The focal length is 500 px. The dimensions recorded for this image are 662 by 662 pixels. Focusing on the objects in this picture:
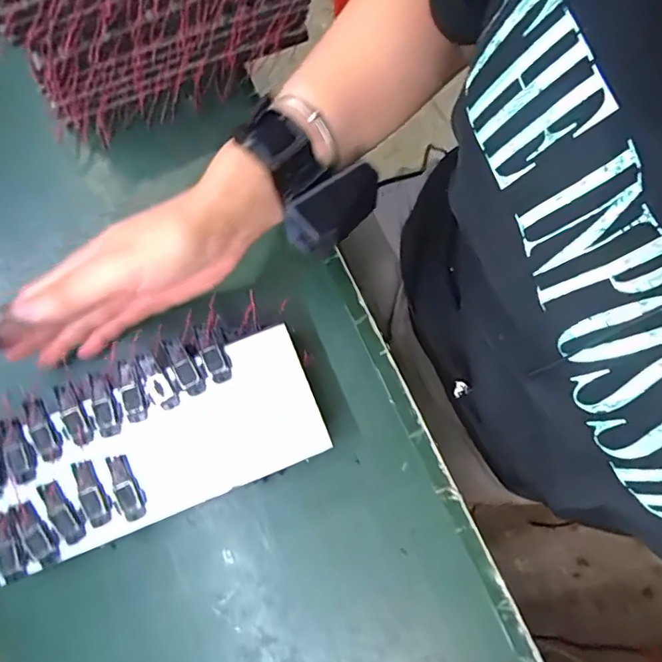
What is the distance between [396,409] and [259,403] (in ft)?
0.304

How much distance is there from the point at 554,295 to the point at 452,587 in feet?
0.636

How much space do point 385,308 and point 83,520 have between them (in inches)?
12.68

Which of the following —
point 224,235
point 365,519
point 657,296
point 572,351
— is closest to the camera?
point 657,296

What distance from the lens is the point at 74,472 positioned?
0.291 meters

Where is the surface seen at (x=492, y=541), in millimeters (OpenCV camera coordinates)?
(309, 402, 962)

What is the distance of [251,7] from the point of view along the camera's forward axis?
1.164 ft

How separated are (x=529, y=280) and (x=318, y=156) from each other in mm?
152

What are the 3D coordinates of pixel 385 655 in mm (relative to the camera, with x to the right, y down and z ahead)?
(33, 195, 301)

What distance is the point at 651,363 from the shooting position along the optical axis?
0.192 meters

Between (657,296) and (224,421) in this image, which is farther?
(224,421)

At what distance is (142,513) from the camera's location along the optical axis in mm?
285

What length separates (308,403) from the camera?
30.5 centimetres

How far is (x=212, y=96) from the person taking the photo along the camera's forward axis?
0.386 metres

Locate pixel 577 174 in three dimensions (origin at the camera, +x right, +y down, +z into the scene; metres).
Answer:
(0.103, -0.065, 0.210)

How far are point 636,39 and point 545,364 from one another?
0.134 meters

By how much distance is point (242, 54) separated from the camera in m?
0.381

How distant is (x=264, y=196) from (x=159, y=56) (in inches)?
6.26

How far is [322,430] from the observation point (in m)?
0.299

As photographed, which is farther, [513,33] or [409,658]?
[409,658]

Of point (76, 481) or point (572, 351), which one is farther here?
point (76, 481)

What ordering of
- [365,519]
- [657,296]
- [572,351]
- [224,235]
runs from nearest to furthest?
[657,296]
[572,351]
[224,235]
[365,519]

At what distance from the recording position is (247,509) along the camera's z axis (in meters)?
0.324
